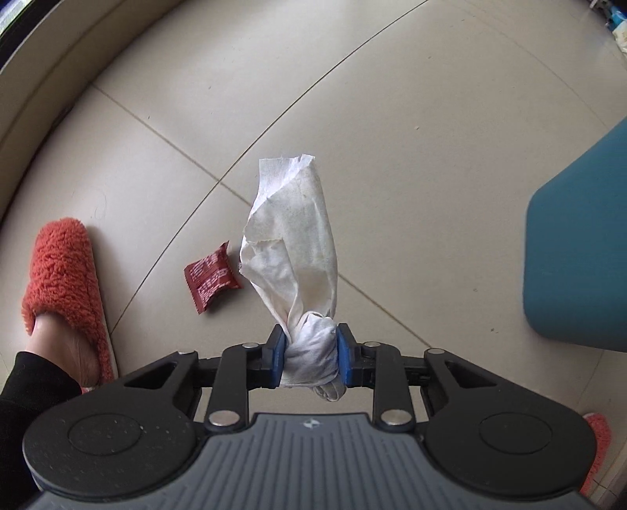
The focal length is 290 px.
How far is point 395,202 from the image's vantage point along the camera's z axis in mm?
285

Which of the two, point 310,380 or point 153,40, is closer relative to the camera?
point 310,380

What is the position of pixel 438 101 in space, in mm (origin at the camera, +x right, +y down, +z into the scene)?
(152, -202, 299)

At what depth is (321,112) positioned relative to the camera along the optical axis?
302 millimetres

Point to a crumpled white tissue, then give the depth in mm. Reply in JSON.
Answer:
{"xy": [297, 251], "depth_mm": 127}

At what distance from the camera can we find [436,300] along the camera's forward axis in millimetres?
270

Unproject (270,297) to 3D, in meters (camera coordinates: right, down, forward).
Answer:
(-0.020, 0.015, 0.131)

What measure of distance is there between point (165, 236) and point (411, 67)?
0.38 meters

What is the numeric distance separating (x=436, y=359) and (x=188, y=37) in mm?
566

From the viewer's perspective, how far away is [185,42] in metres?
0.35

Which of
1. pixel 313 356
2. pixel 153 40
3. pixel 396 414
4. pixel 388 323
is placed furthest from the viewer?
pixel 153 40

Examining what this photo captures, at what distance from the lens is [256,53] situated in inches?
13.01

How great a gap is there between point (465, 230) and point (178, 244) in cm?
30.8

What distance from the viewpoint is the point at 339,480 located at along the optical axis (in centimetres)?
4.4

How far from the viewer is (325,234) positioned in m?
0.13

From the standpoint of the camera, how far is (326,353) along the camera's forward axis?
122 mm

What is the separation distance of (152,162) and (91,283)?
0.17 m

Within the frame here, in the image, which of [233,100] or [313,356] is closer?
[313,356]
